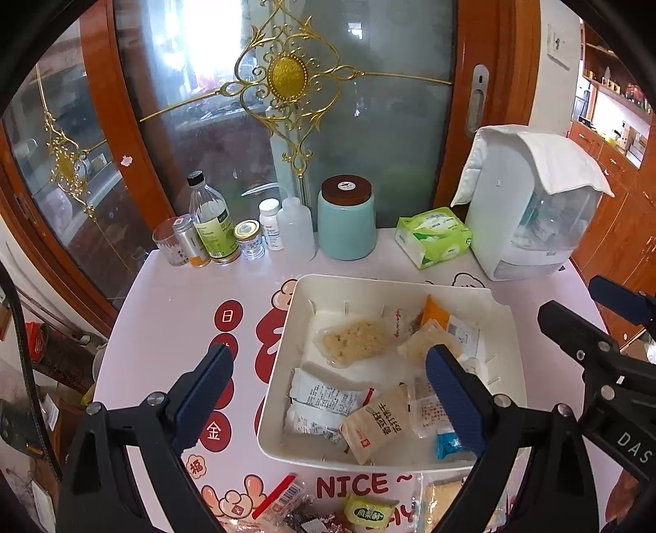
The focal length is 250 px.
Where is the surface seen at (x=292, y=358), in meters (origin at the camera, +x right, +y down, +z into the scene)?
(-0.045, 0.109, 0.324)

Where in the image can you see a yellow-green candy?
[367,511]

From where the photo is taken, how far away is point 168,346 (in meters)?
0.381

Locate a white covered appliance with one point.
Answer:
(529, 205)

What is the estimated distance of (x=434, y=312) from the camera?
0.327 m

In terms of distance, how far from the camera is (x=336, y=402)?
277 millimetres

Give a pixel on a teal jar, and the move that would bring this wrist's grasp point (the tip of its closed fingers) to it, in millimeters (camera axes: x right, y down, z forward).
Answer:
(347, 219), offset (35, -131, 280)

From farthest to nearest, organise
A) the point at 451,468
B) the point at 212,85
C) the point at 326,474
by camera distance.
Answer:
the point at 212,85, the point at 326,474, the point at 451,468

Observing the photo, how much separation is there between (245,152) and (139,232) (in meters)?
1.348

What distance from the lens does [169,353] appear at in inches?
14.64

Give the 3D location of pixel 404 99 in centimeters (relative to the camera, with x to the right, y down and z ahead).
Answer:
(14.0, -32.1, 35.4)

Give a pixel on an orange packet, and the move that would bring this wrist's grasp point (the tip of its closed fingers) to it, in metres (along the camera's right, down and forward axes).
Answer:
[435,314], offset (0.152, 0.016, 0.195)

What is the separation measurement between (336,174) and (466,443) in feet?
1.618

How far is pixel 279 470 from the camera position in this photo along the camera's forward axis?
258mm

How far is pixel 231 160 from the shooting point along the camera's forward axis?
0.429m

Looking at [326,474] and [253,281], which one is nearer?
[326,474]

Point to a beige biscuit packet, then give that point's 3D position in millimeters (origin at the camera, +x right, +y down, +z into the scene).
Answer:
(379, 427), at (65, 179, 261)

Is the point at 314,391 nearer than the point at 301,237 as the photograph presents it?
Yes

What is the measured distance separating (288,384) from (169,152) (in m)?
0.479

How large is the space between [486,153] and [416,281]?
0.278 metres

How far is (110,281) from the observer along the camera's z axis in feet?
2.369

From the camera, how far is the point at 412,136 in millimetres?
414

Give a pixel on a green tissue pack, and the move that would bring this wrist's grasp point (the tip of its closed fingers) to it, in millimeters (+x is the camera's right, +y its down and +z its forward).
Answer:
(435, 236), offset (199, -110, 295)
